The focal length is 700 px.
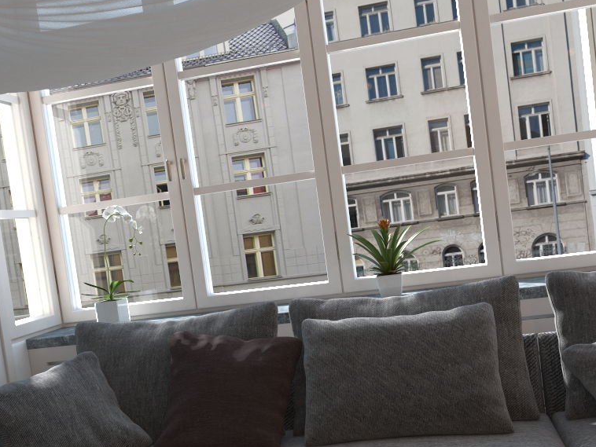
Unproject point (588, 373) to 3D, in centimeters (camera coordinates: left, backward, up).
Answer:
(-89, -212, -46)

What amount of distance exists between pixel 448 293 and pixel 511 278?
221mm

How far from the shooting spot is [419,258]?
57.4 metres

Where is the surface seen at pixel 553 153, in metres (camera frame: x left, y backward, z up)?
(-19.22, -53.01, 5.22)

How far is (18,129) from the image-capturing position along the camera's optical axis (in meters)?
20.4

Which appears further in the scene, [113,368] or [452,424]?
[113,368]

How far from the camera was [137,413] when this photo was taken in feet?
8.10

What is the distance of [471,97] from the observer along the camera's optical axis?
2.97 metres

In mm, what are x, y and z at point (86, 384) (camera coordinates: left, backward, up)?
(750, -2427, -572)

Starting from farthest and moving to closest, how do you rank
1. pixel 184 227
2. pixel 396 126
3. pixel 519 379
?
pixel 396 126
pixel 184 227
pixel 519 379

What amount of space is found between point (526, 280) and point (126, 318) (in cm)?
174

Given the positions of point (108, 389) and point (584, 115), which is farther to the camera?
point (584, 115)

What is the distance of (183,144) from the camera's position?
320 cm

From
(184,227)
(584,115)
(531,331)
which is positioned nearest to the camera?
(531,331)

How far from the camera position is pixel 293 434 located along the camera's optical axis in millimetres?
2412

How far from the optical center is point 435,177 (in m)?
57.0

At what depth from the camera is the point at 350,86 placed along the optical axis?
59.1 m

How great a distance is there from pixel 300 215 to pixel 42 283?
40236mm

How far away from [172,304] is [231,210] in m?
58.4

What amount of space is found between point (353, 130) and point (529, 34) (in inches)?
603

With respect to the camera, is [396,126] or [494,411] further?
[396,126]

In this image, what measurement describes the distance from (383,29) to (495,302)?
57931 millimetres

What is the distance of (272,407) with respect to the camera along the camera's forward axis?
7.47 ft
